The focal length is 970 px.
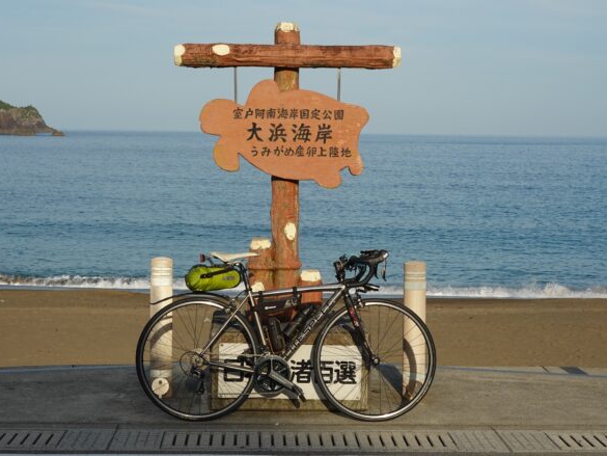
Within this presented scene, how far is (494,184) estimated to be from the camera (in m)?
56.0

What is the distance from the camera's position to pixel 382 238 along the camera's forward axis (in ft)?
106

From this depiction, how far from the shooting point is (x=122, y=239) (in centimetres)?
3090

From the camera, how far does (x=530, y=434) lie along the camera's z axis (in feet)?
20.5

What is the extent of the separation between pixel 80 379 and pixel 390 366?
8.46 feet

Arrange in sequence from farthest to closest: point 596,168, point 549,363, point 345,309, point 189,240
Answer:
point 596,168
point 189,240
point 549,363
point 345,309

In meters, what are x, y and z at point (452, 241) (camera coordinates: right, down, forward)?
(4.86, 0.44, 31.57)

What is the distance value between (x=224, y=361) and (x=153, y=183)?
47468mm

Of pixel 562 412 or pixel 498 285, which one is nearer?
pixel 562 412

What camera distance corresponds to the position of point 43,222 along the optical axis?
35.3 metres

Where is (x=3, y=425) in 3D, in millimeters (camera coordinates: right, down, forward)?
(-1948, 1281, 6297)

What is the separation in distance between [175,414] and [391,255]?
22.9 meters

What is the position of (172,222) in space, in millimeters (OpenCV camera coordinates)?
(-4817, -191, 35732)

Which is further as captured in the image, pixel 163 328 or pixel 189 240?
pixel 189 240

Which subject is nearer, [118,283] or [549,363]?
[549,363]

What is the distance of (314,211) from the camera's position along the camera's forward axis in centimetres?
3856

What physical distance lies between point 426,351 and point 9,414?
2.85 meters

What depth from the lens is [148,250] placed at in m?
28.4

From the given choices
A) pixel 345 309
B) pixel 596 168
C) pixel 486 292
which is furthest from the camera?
pixel 596 168

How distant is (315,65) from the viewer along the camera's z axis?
7.32m

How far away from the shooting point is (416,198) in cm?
4543

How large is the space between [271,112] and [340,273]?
1.50 m

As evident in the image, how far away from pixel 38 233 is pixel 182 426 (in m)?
27.4
